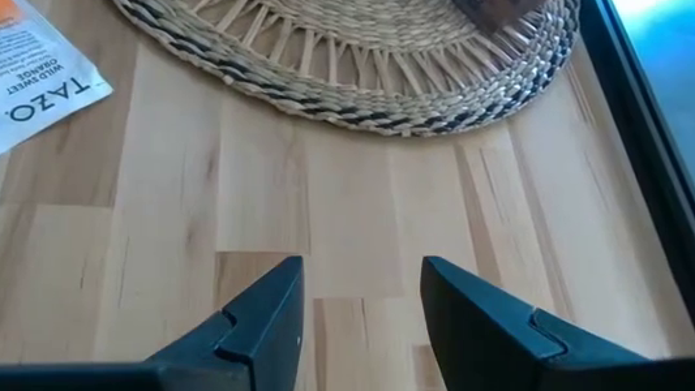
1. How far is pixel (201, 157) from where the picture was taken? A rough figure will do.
Roughly 8 inches
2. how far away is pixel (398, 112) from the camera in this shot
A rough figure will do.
Roughly 10 inches
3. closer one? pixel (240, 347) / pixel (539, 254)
Pixel (240, 347)
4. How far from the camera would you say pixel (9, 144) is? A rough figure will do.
Roughly 7 inches
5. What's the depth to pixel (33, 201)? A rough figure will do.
Roughly 7 inches
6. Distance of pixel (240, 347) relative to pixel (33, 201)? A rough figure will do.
Roughly 6 inches
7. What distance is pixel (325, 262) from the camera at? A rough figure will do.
Roughly 8 inches
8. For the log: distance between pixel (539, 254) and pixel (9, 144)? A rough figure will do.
Roughly 11 inches
